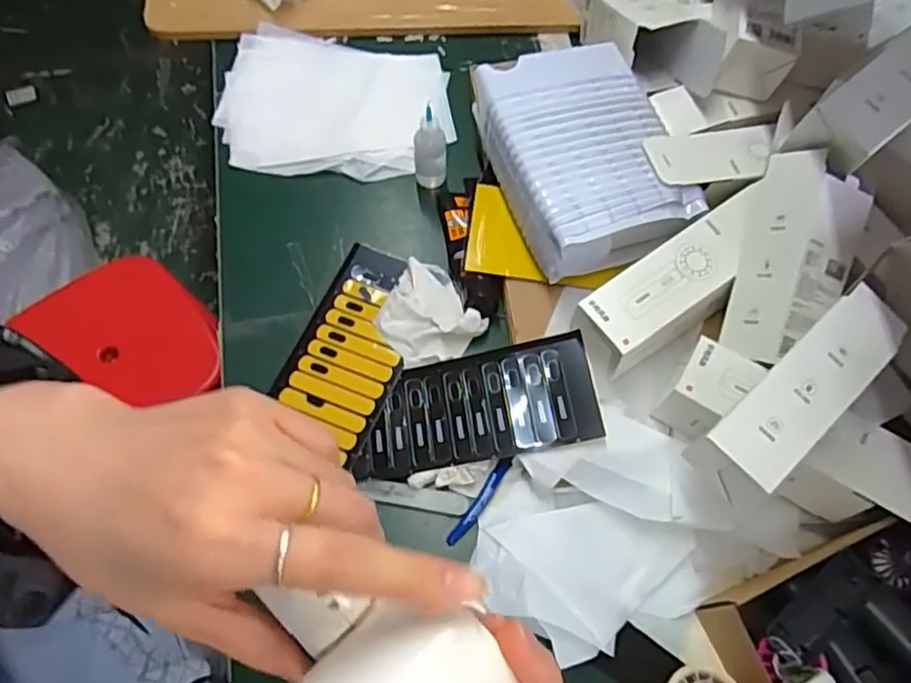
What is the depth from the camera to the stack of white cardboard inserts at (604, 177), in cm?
67.4
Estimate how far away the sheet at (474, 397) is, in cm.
61.9
